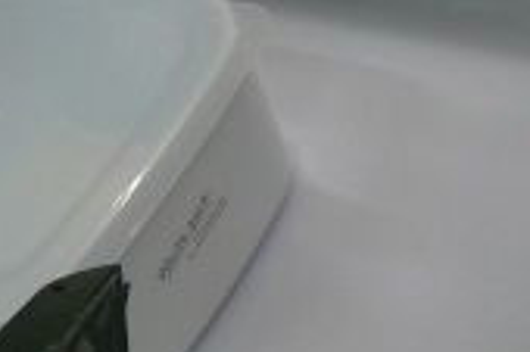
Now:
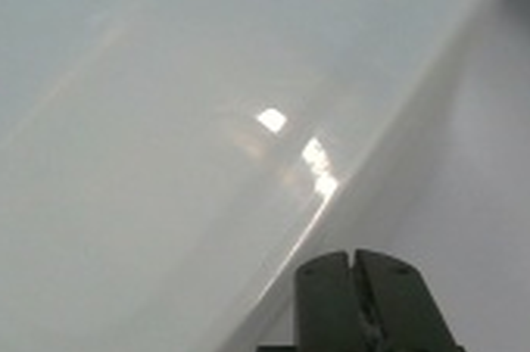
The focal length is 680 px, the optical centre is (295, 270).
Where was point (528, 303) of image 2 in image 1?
[333, 159]
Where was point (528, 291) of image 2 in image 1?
[332, 152]
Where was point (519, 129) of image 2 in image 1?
[304, 69]
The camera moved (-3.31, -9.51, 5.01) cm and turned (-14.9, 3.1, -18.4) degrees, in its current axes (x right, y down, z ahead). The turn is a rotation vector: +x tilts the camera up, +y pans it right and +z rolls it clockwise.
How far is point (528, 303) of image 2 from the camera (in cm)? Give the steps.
In image 1: (333, 159)
Lens distortion: small
With the camera's turn undone = (333, 159) rotated by (14.9, -3.1, 18.4) degrees = (363, -18)
Disparity in y = -18 - 303 = -321 px
Pixels from centre = -18 - 270 = -288 px
Depth = (focal length * move down - pixels from centre * move ahead) / disparity = (680 * (-9.51) - (-288) * 5.01) / (-321) = (-6466.8 - (-1442.88)) / (-321) = -5023.92 / (-321) = 15.7 cm
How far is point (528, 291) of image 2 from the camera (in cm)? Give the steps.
In image 1: (332, 152)
Lens distortion: small
With the camera's turn undone = (332, 152) rotated by (14.9, -3.1, 18.4) degrees = (365, -26)
Disparity in y = -26 - 291 = -317 px
Pixels from centre = -26 - 270 = -296 px
Depth = (focal length * move down - pixels from centre * move ahead) / disparity = (680 * (-9.51) - (-296) * 5.01) / (-317) = (-6466.8 - (-1482.96)) / (-317) = -4983.84 / (-317) = 15.7 cm
